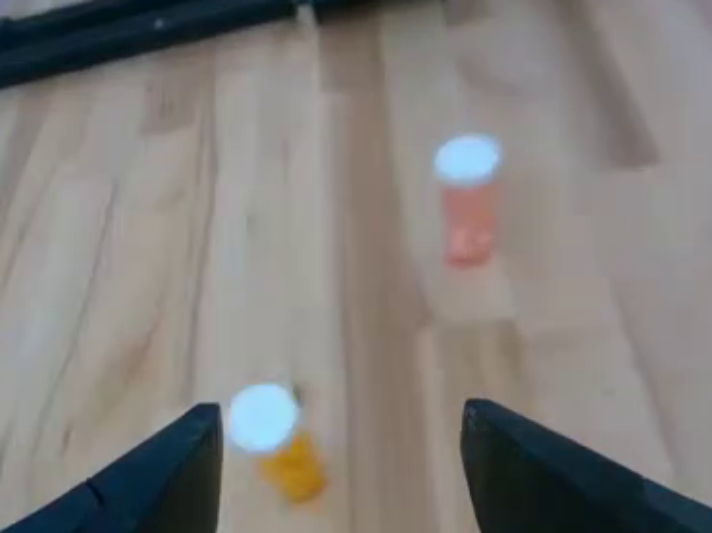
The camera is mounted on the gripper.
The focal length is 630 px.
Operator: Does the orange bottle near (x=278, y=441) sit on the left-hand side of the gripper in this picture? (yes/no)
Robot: yes
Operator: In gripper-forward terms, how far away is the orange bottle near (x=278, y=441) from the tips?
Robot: approximately 3.5 inches
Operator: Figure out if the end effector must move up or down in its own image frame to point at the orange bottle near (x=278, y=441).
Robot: down
